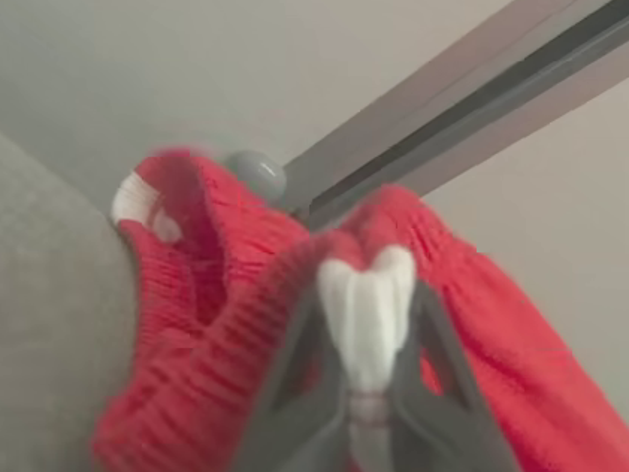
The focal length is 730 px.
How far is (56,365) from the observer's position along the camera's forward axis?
13.6 centimetres

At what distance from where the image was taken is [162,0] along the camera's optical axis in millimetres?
398

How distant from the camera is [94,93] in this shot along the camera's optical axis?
44.7 cm

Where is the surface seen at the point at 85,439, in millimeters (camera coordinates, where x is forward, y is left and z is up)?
(134, 40, -37)

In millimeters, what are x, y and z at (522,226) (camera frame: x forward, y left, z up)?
(446, -129, 6)

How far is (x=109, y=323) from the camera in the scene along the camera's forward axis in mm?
153

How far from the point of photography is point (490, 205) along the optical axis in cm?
44.4

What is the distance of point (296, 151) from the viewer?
1.446 ft

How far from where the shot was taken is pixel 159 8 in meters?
0.40

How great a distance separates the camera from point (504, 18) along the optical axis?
1.197 feet

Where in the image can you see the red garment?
[574, 471]
